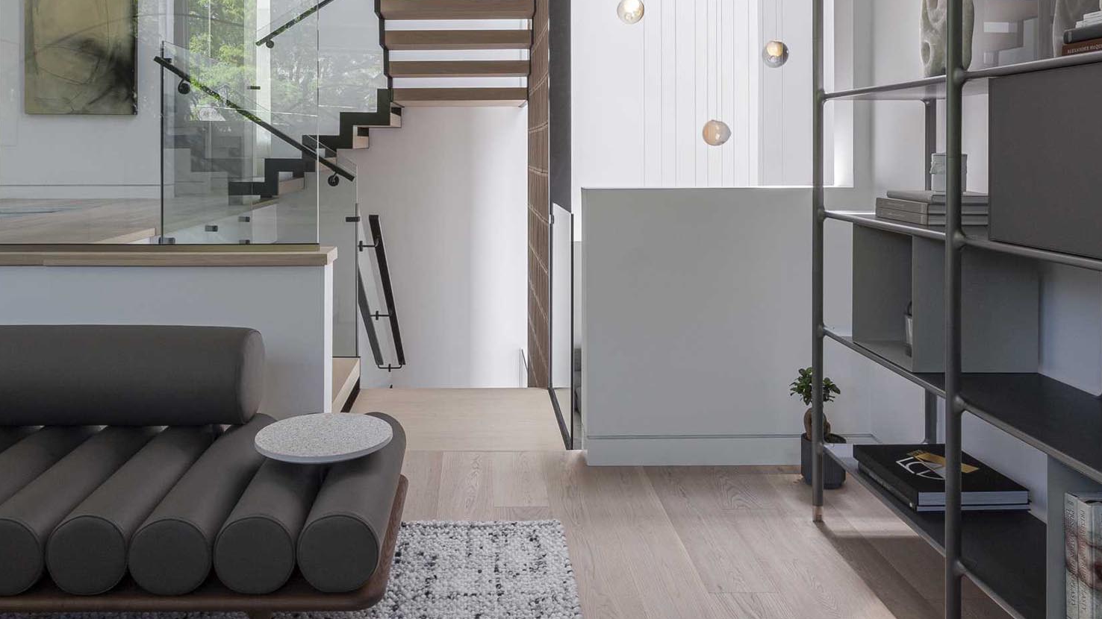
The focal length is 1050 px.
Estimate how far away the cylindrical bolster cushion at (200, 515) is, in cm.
209.0
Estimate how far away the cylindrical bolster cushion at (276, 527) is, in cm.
209.2
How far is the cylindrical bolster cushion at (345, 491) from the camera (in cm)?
210.9
